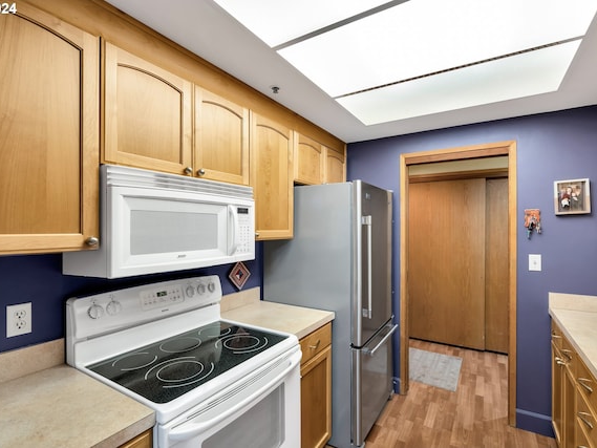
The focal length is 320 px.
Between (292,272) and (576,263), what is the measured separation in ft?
6.14

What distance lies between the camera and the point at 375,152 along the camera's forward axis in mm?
2867

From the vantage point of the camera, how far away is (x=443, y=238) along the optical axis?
3723mm

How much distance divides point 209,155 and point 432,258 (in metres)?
3.08

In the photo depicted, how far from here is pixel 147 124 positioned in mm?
1294

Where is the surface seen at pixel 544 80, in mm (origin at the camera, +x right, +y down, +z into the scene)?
(1372, -803, 1782)

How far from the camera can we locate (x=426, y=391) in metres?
2.72

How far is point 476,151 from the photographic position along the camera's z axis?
243cm

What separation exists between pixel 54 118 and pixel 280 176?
1.21 metres

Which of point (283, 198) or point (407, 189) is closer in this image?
point (283, 198)

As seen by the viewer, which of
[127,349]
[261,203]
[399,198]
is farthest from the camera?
[399,198]

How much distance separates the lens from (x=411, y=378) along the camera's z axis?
117 inches

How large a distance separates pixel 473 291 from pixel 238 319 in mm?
2861

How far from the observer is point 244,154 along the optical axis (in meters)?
1.77

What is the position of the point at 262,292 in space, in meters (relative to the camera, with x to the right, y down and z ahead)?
(-0.26, 0.49, 2.35)

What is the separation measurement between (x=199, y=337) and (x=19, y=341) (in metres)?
0.68

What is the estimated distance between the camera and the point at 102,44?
3.80 ft

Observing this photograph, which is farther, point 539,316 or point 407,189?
point 407,189

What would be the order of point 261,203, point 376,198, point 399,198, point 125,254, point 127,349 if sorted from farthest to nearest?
point 399,198, point 376,198, point 261,203, point 127,349, point 125,254

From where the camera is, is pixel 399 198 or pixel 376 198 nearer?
pixel 376 198

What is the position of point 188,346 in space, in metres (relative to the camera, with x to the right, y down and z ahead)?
(-0.50, 0.56, 1.49)

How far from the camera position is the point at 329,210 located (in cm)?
209

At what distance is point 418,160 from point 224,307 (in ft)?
6.29
